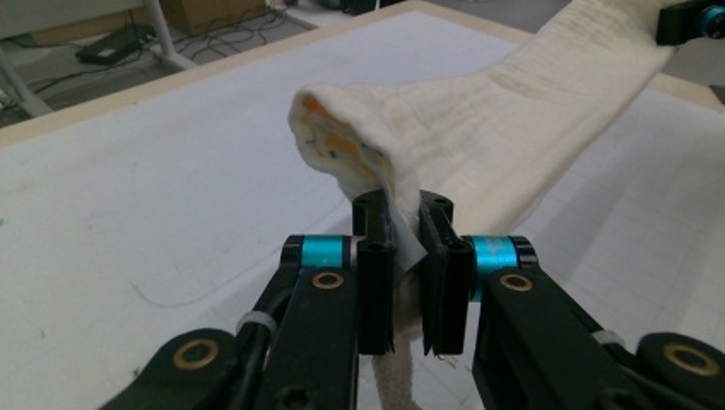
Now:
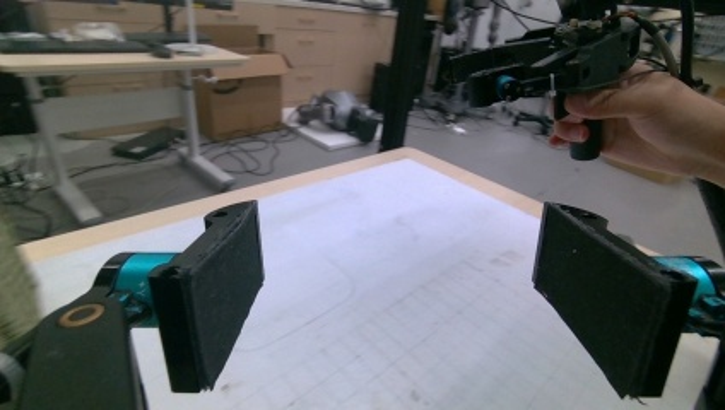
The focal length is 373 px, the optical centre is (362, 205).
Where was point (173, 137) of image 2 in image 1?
[144, 35]
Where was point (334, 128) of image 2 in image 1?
[326, 7]
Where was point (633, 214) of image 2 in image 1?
[674, 77]
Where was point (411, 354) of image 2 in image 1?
hidden
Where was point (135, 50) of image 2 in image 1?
out of view
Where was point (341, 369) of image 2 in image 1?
hidden
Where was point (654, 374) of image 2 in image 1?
on the gripper
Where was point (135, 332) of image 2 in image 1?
[5, 286]
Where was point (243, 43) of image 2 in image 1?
out of view
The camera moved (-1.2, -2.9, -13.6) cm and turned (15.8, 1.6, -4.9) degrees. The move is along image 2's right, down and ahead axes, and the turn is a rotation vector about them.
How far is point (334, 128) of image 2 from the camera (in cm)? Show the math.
Match in image 1: (326, 7)
Lens distortion: small
Corrected for the turn = (326, 7) rotated by (-15.8, -1.6, 4.9) degrees = (331, 122)
Shift in y = 122 - 128 = -6 px, too small to triangulate
Estimated depth ≈ 274.0 cm
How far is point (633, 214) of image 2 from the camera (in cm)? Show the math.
Match in image 1: (674, 77)
Lens distortion: small
Corrected for the turn = (674, 77) rotated by (-15.8, -1.6, 4.9) degrees = (649, 210)
Shift in x = 649 - 633 = 16 px
Pixels from centre = 649 - 362 = 287 px
Depth = (focal length × move right - pixels from centre × move ahead) / shift = (373 × (-1.2) - 287 × (-13.6)) / 16 = (-447.6 - (-3903.2)) / 16 = 3455.6 / 16 = 216.0 cm
